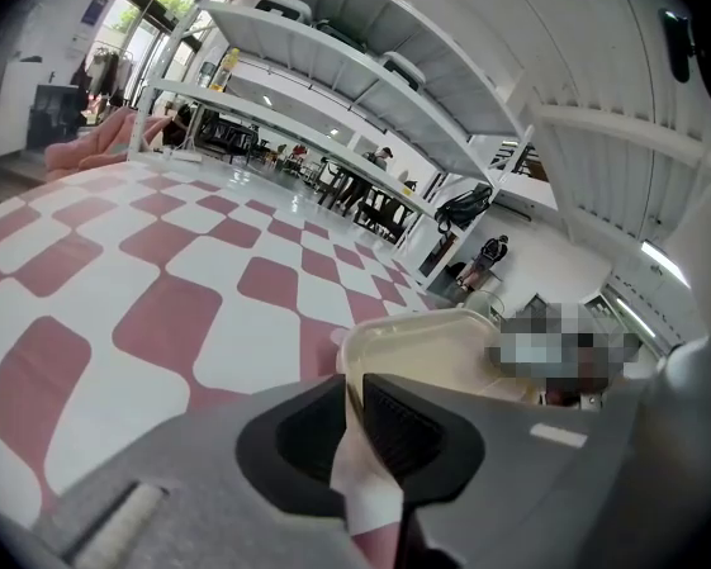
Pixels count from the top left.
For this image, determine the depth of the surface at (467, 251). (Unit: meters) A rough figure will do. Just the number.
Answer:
5.27
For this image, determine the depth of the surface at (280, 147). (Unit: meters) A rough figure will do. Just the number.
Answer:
5.61
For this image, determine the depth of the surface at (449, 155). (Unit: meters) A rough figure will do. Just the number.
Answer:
1.17
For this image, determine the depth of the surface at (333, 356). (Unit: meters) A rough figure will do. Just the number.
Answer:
0.18
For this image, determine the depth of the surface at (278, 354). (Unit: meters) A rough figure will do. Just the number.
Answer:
0.15
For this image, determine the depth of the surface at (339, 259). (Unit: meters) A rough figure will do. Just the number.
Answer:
0.38
